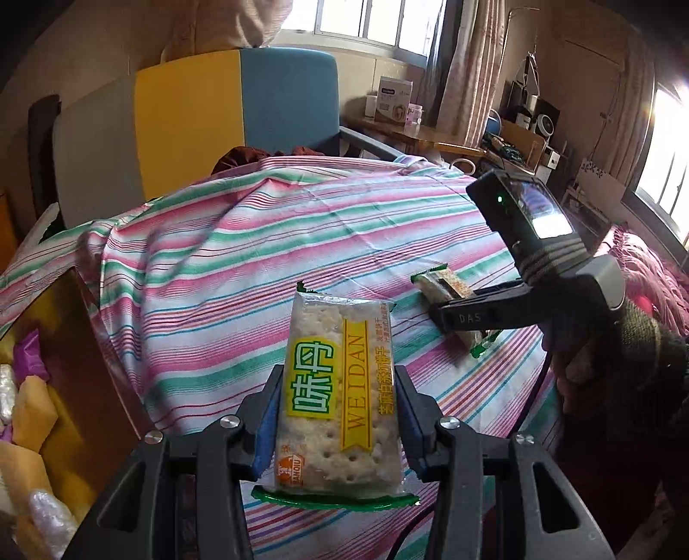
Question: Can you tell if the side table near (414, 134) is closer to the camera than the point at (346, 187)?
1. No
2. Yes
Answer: 1. No

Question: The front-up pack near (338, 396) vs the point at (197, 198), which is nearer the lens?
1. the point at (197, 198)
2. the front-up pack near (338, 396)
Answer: 2. the front-up pack near (338, 396)

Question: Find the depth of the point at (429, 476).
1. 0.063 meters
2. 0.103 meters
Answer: 1. 0.063 meters

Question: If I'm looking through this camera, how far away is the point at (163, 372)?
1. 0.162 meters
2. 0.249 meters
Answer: 1. 0.162 meters

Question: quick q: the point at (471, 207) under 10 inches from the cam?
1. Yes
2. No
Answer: 2. No

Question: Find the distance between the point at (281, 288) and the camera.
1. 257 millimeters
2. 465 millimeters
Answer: 1. 257 millimeters

